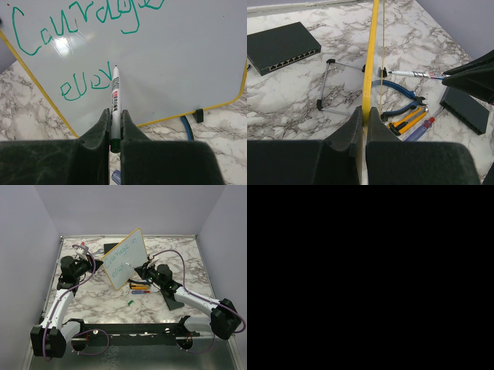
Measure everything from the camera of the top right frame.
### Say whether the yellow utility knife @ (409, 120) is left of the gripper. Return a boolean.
false

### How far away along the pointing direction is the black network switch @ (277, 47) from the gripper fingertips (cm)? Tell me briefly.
About 25.6cm.

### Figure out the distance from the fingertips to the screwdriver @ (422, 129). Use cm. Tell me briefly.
roughly 33.7cm

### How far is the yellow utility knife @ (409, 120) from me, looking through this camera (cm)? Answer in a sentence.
It's 44.3cm away.

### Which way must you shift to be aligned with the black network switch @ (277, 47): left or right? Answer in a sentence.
It's left for the black network switch @ (277, 47).

